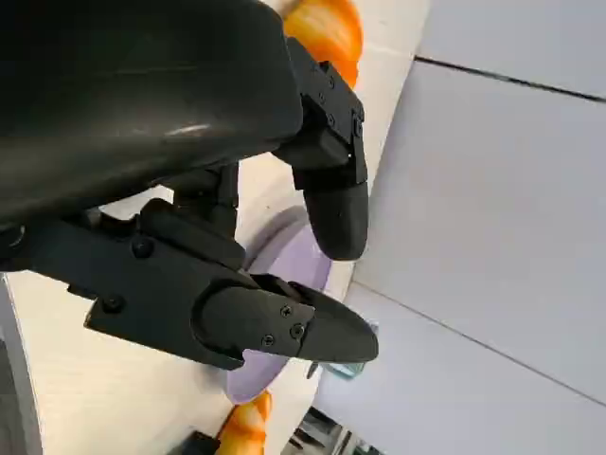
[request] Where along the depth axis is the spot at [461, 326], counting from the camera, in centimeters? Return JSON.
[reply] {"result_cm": 61.0}
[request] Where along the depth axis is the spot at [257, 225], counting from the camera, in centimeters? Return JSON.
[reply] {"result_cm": 31.7}
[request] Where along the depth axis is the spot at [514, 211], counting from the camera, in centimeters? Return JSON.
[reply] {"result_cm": 51.5}
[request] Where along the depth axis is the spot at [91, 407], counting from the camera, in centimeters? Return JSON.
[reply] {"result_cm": 21.3}
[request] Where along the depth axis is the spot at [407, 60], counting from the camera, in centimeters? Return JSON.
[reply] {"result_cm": 50.8}
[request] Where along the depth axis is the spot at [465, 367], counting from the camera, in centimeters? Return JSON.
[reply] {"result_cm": 62.6}
